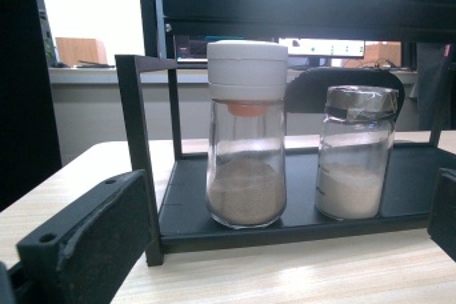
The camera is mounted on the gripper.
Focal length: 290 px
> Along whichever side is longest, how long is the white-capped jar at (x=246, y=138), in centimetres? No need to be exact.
15
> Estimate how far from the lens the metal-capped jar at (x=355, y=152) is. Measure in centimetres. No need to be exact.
27
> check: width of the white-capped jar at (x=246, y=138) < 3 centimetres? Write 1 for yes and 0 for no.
0
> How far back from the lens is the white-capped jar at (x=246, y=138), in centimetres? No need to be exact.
23
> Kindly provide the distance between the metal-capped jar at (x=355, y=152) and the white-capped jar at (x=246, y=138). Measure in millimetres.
106
